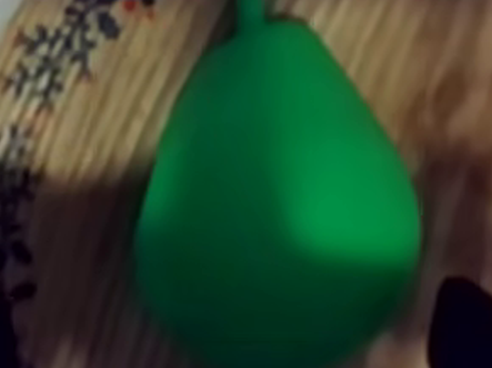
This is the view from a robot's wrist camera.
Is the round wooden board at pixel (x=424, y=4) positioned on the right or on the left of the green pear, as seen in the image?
right

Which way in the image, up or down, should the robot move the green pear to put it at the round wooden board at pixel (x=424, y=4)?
up

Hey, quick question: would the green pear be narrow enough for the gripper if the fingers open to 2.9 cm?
no

